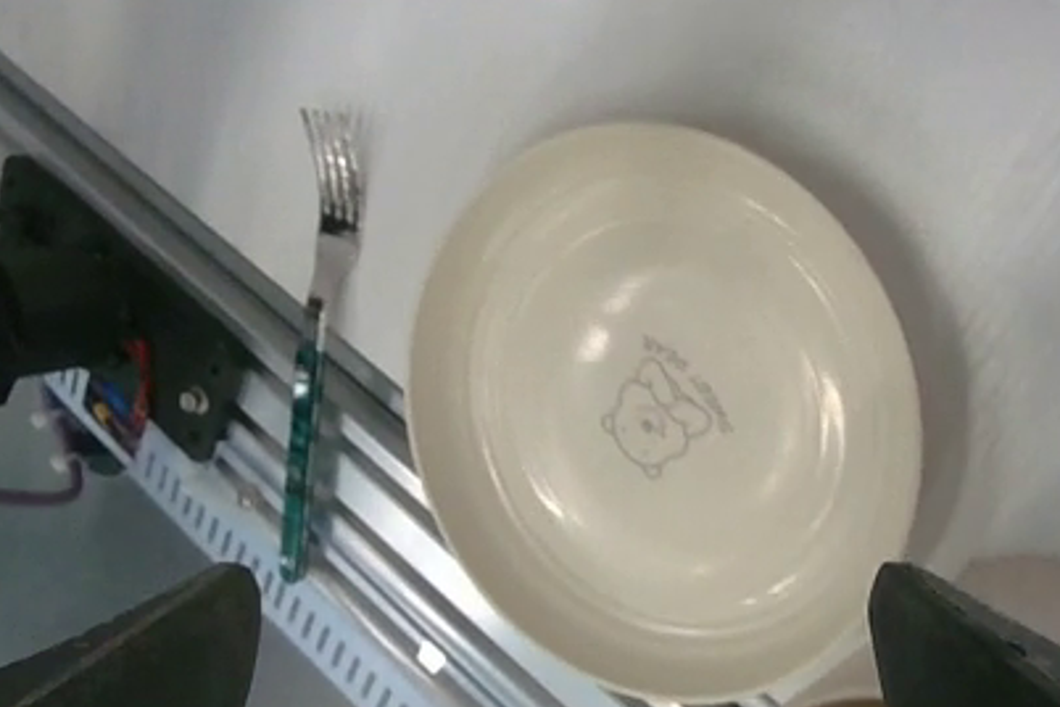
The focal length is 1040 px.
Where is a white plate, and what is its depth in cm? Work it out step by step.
Location: (668, 418)
Endpoints: (664, 125), (664, 695)
Apparent size = 695 - 125 = 570 px
Physical size ≈ 19.6 cm
Distance = focal length * physical size / apparent size = 1040 * 19.6 / 570 = 35.8 cm
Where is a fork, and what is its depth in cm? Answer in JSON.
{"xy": [333, 133], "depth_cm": 42.8}
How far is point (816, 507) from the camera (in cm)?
34.4
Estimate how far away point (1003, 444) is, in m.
0.308
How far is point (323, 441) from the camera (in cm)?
47.1
